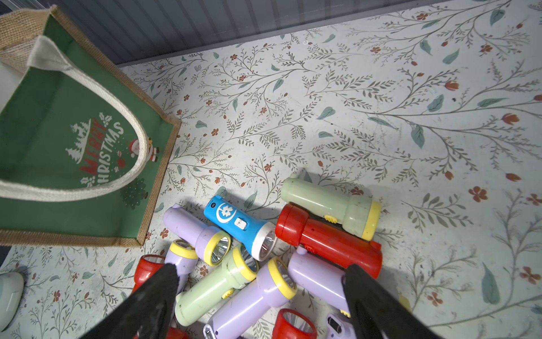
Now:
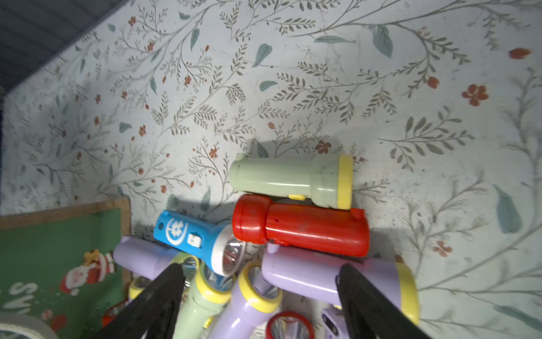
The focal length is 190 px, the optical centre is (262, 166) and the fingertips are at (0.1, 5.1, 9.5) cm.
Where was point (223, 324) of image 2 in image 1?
[244, 298]
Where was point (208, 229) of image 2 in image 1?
[252, 220]
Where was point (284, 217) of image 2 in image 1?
[319, 230]
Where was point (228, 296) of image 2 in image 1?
[254, 276]
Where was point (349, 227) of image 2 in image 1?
[366, 254]
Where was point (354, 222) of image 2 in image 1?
[372, 251]
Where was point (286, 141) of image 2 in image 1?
[329, 178]
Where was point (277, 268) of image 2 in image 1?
[303, 265]
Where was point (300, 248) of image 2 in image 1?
[323, 258]
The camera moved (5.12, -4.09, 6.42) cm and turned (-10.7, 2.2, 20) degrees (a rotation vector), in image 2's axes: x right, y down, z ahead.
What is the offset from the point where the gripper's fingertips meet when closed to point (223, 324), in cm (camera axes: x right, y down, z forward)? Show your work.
In image 1: (244, 298)
Lens distortion: small
Without the rotation = (244, 298) rotated by (10.7, -2.2, -20) degrees = (275, 251)
Parallax in y = 251 - 324 = -73 px
Pixels from centre = 251 - 166 = 85 px
Depth = (focal length × move down - pixels from centre × move ahead) / parallax = (190 × (-4.09) - 85 × 6.42) / (-73) = (-777.1 - 545.7) / (-73) = -1322.8 / (-73) = 18.1 cm
Right of the camera ≈ -3.7 cm
Down from the camera ≈ 14.1 cm
From the fingertips = (right, down, depth) - fingertips = (-3.7, 14.1, 18.1) - (0.1, 5.1, 9.5) = (-3.8, 9.0, 8.6) cm
Is that point where the fingertips would close? no
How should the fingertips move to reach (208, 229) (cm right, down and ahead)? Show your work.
In image 1: (252, 220)
Lens distortion: small
Without the rotation = (252, 220) rotated by (10.7, -2.2, -20) degrees = (258, 185)
Parallax in x = 258 - 208 = 50 px
Pixels from centre = 258 - 262 = -4 px
Depth = (focal length × move right - pixels from centre × move ahead) / parallax = (190 × 5.12 - (-4) × 6.42) / 50 = (972.8 - (-25.68)) / 50 = 998.48 / 50 = 20.0 cm
Right of the camera ≈ -5.7 cm
Down from the camera ≈ 6.2 cm
From the fingertips = (right, down, depth) - fingertips = (-5.7, 6.2, 20.0) - (0.1, 5.1, 9.5) = (-5.8, 1.1, 10.5) cm
Is that point where the fingertips would close? no
